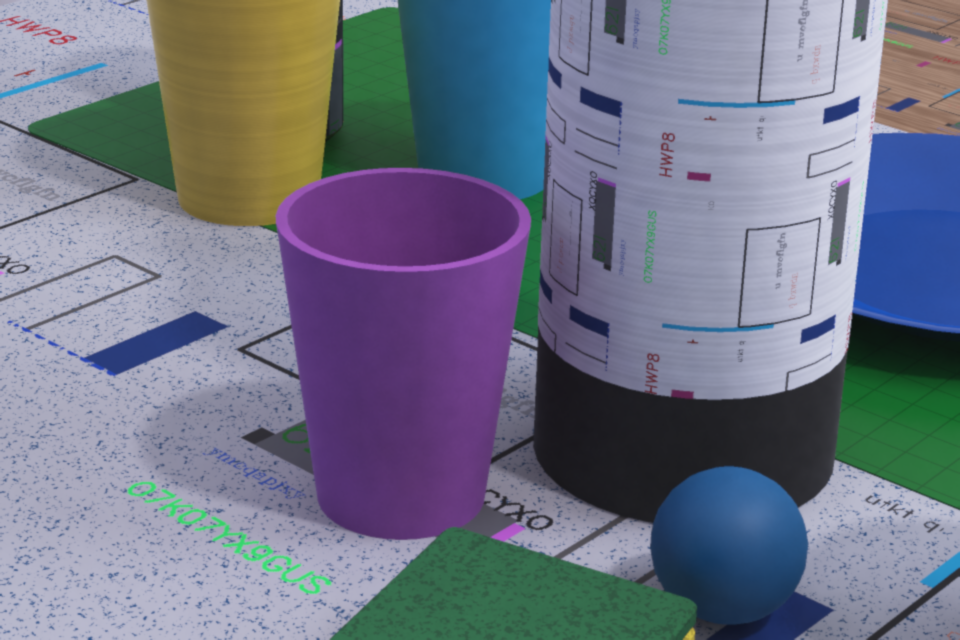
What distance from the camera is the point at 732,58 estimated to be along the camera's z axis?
526 millimetres

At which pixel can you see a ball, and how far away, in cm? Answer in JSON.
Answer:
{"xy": [729, 544], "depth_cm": 52.4}

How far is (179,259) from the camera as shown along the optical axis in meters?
0.735

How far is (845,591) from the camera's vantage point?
562mm

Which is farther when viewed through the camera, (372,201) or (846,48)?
(372,201)

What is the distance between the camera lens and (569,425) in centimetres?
59.3

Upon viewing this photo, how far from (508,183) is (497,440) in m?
0.174

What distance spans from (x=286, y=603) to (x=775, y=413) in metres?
0.140

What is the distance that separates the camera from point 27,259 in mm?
732

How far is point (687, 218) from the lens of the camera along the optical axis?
1.794 ft

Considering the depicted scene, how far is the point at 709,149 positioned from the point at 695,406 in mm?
74

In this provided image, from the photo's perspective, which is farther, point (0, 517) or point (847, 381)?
point (847, 381)

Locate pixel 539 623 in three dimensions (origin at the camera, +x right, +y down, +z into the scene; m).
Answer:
(0.014, 0.071, 0.503)

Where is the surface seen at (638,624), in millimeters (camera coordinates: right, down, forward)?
(37, 72, 503)

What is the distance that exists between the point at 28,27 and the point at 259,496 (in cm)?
41.6

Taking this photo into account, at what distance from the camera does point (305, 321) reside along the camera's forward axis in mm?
555

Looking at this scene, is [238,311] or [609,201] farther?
[238,311]

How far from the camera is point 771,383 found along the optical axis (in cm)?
57.1
